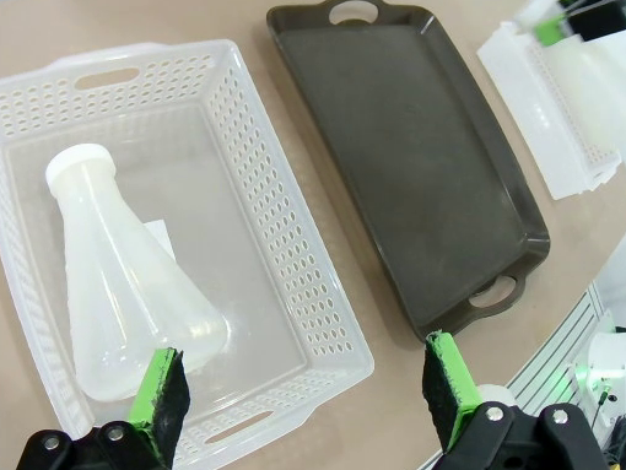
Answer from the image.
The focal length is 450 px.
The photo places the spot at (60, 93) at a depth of 11.2 in.
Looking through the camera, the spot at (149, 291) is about 10.2 in away.
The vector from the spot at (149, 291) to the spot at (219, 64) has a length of 7.9 in.
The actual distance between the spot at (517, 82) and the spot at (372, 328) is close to 17.7 in.
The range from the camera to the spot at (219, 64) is 13.7 in.
